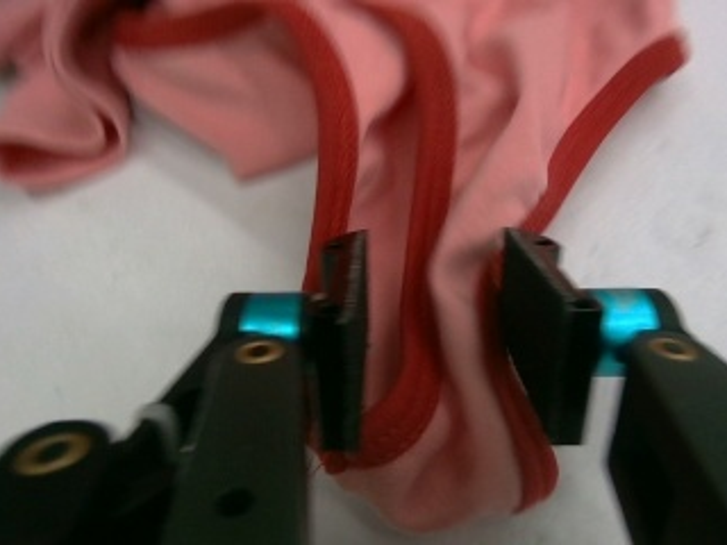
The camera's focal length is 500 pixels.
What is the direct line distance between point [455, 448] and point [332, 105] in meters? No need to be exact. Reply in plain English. I get 0.07 m.
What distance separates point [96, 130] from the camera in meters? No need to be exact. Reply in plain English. Estimated at 0.15 m.
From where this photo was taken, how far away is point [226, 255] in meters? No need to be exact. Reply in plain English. Point [226, 255] sits about 0.13 m away.
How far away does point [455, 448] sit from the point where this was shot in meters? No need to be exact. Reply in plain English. It's 0.09 m away.
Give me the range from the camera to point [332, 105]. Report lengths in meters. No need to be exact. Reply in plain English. 0.11 m from the camera.
